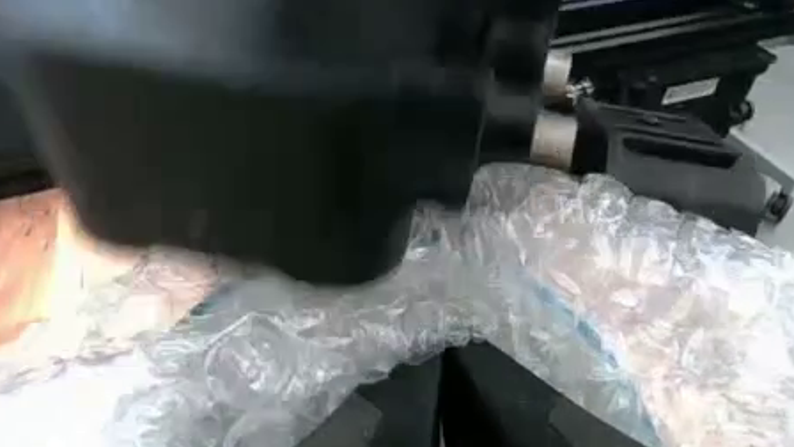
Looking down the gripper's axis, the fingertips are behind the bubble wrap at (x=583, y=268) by 1.0 inches.
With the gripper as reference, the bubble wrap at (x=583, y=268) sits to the right.
